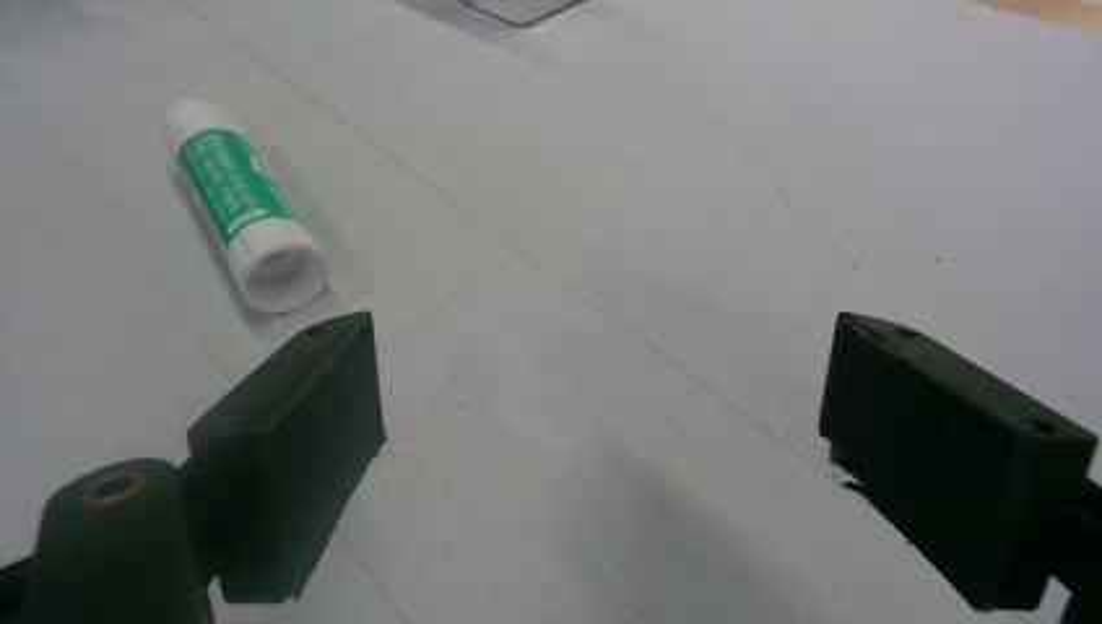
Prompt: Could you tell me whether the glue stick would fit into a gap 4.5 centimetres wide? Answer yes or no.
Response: yes

